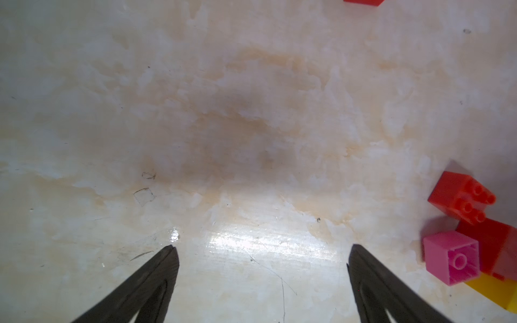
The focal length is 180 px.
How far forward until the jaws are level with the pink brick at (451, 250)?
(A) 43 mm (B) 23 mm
A
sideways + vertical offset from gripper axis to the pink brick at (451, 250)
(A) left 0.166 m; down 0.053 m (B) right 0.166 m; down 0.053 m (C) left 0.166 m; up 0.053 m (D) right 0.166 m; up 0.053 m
B
